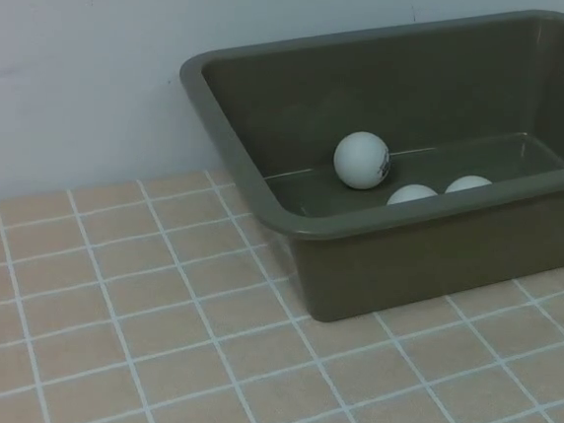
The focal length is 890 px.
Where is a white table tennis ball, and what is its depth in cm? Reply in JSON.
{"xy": [359, 160], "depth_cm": 61.5}
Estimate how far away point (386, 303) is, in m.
0.53
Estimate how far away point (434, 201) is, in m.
0.46
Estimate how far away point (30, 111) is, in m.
0.59
